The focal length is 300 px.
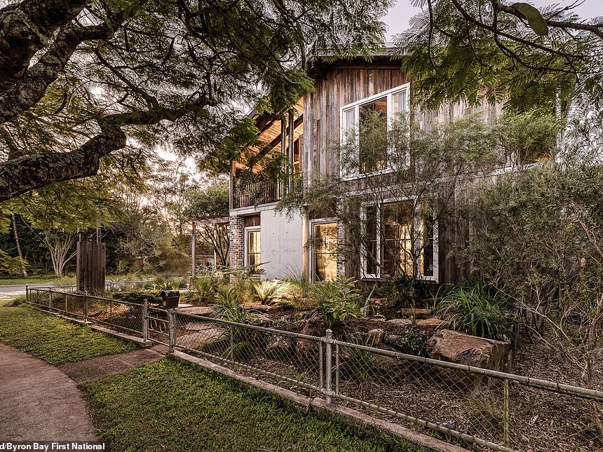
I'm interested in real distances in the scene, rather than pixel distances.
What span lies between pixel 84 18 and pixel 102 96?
1.38 metres

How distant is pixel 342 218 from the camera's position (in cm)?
636

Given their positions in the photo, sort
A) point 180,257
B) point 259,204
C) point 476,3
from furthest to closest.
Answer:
point 180,257 > point 259,204 > point 476,3

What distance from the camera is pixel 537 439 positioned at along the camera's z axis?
275cm

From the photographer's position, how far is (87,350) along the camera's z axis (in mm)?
5420

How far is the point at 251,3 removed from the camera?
2856 millimetres

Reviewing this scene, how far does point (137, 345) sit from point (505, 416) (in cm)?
576

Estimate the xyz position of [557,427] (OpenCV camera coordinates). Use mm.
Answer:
(2506, 1984, 3004)

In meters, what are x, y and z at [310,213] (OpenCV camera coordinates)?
(0.28, -0.40, 9.42)

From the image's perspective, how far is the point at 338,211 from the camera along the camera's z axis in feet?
21.2

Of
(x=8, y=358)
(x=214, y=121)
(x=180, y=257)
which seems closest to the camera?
(x=214, y=121)

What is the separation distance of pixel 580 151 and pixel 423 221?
8.43ft

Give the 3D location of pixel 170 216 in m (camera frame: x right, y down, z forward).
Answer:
(-9.68, -0.73, 21.89)

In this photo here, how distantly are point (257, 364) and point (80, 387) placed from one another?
93.0 inches

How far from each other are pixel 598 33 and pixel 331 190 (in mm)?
4606

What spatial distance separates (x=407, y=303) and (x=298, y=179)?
3422 mm

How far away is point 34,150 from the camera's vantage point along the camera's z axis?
469 centimetres

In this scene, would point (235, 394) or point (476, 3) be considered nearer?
point (476, 3)

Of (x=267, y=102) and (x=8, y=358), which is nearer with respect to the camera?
(x=267, y=102)

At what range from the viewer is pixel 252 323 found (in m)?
5.40

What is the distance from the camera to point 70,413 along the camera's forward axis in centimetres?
325

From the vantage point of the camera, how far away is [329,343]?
10.8 feet
